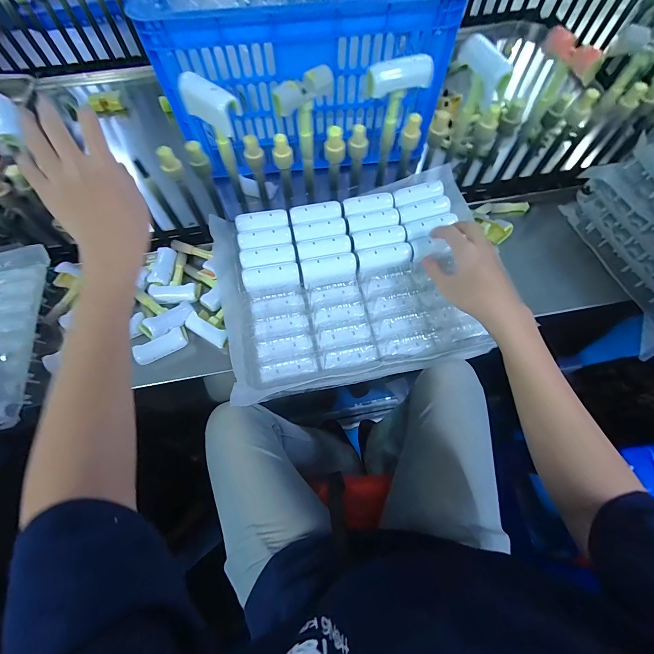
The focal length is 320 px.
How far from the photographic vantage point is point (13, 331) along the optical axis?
48.9 centimetres

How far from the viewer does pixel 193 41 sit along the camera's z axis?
1.516 feet

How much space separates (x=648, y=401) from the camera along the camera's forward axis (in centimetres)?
71.5

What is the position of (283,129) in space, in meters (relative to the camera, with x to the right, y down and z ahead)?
(-0.063, -0.281, 0.457)

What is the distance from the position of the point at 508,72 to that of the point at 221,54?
15.82 inches

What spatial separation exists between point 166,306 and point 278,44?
0.44 metres

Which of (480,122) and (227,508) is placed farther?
(227,508)

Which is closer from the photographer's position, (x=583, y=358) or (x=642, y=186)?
(x=642, y=186)

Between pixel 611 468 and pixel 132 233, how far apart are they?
0.54 meters

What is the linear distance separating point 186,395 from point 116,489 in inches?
16.56

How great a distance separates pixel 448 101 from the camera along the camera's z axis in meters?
0.72

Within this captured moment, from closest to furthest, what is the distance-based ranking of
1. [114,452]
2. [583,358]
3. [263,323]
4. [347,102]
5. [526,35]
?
[114,452] → [263,323] → [347,102] → [526,35] → [583,358]

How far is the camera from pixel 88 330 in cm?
29.6

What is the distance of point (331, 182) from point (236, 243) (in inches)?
7.37

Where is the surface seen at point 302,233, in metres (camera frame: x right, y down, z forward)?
(-0.035, -0.135, 0.466)

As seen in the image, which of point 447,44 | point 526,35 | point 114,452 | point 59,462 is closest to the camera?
point 59,462

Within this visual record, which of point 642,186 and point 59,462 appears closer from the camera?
point 59,462

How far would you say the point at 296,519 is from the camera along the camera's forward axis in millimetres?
504

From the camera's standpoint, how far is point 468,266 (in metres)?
0.38

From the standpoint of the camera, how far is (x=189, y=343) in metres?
0.53

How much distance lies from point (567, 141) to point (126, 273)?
689 mm

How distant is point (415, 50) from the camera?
506mm

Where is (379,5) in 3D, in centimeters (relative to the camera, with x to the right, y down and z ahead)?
(7.3, -45.0, 44.9)
